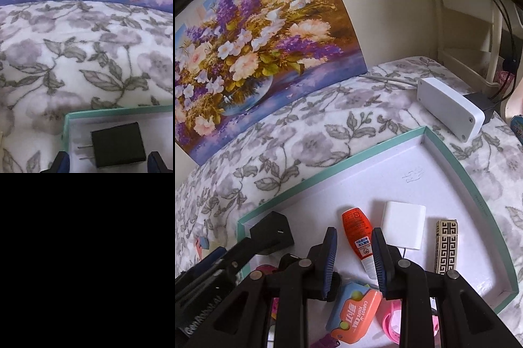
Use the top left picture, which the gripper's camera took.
Estimate how far from the lens the black charger near column 117, row 144 is. Give it in inches. Tell me briefly.
Roughly 6.6 inches.

Teleop here, how wide is the black charger near column 117, row 144 so I can set the jaws? Give it in inches. Tell me briefly.
I'd say 2.0 inches.

camera to the flowered blanket near column 79, row 52 distance pls
Give it in inches. Tell me briefly.
It's about 9.5 inches away.

